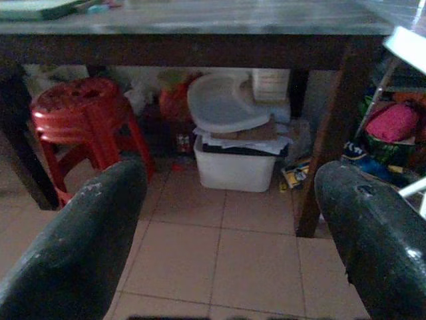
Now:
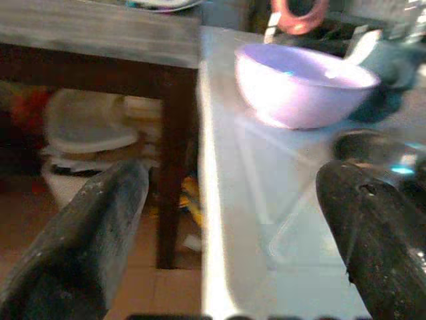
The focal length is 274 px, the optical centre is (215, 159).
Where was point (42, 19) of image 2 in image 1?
[238, 12]
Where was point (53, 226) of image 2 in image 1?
on the gripper
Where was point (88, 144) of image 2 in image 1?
[231, 124]
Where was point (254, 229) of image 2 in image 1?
out of view
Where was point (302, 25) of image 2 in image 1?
out of view
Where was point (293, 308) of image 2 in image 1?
out of view
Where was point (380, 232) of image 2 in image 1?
on the gripper
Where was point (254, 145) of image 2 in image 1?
out of view
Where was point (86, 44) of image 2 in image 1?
[293, 25]
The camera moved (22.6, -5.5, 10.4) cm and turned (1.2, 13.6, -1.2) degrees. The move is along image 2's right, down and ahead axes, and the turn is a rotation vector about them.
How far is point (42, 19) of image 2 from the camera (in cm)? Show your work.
In image 1: (238, 12)
Lens distortion: small
Without the rotation = (238, 12) rotated by (-1.2, -13.6, 1.2) degrees = (176, 18)
Disparity in x = 176 - 42 = 134 px
Pixels from centre = 176 - 215 = -39 px
Depth = (focal length × move right - pixels from centre × move ahead) / disparity = (274 × 22.6 - (-39) × 10.4) / 134 = (6192.4 - (-405.6)) / 134 = 6598 / 134 = 49.2 cm
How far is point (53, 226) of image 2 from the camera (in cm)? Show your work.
In image 1: it moves with the camera, so can't triangulate
Estimated depth ≈ 6.1 cm
